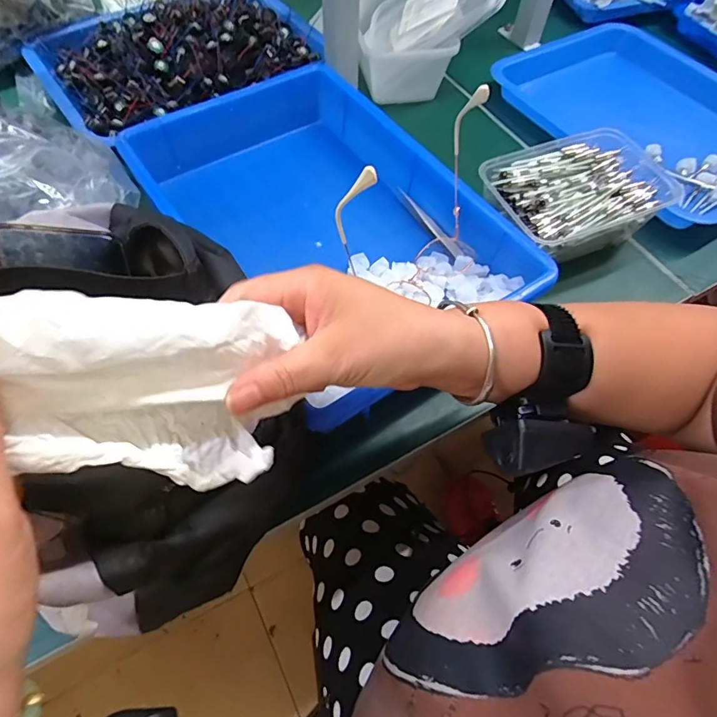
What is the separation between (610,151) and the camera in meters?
0.460

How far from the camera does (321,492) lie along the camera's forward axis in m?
0.352

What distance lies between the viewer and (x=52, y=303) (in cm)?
16.6

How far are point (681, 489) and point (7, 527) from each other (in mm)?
304

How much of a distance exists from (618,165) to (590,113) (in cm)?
23.7

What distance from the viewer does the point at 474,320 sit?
259 millimetres

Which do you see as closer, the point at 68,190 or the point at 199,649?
the point at 68,190

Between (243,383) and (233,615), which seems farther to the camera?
(233,615)

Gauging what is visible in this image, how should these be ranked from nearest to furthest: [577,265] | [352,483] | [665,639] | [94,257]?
[665,639], [94,257], [352,483], [577,265]

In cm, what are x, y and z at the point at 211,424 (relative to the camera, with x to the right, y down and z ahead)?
(-7.7, 3.5, 24.1)

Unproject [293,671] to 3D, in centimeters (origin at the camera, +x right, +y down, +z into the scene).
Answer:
(-12.4, 60.2, 88.6)

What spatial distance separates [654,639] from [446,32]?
1.978 ft

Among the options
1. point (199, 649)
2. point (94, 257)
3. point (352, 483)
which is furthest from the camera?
point (199, 649)

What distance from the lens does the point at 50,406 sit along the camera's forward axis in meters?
0.190

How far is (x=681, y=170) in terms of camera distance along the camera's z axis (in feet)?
1.708

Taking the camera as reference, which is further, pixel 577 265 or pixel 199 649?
pixel 199 649

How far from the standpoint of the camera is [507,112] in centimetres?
57.0

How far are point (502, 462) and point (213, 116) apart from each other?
0.453m

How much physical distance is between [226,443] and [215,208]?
0.328m

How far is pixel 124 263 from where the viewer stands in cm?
30.8

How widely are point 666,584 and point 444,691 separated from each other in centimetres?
11.6

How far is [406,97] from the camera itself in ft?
1.942

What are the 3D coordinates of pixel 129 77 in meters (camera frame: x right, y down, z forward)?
(-0.263, -0.322, 0.529)
